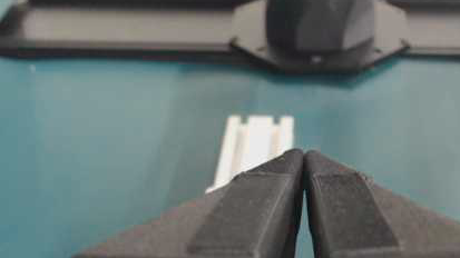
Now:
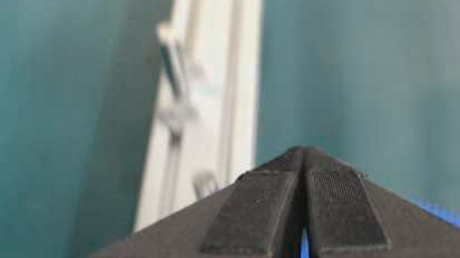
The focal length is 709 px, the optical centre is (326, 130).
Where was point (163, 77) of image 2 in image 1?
hidden
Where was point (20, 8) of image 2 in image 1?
[84, 174]
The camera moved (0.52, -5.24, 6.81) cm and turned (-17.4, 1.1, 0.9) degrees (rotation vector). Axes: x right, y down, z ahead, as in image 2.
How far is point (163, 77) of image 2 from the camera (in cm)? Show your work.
In image 1: hidden, so can't triangulate
Depth by eye ≈ 48.0 cm
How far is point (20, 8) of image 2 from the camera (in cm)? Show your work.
In image 1: (84, 174)
Lens distortion: small
Without the rotation = (84, 174) rotated by (17.4, -1.1, -0.9) degrees = (61, -41)
Disparity in y = -41 - 8 = -49 px
Pixels from centre = -41 - 130 = -171 px
Depth = (focal length · move down - pixels from centre · move ahead) / disparity = (709 · (-5.24) - (-171) · 6.81) / (-49) = (-3715.16 - (-1164.51)) / (-49) = -2550.65 / (-49) = 52.1 cm
